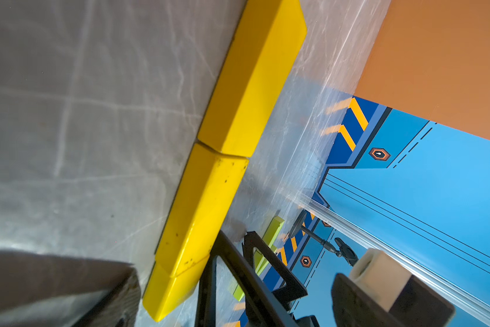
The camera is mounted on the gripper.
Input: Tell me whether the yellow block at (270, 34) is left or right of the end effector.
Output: right
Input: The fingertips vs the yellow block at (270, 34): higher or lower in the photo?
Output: lower
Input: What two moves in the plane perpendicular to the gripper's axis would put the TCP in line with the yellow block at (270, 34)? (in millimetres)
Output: 11 mm right; 97 mm up
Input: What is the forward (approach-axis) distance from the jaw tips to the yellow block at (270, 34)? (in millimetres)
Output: roughly 20 mm
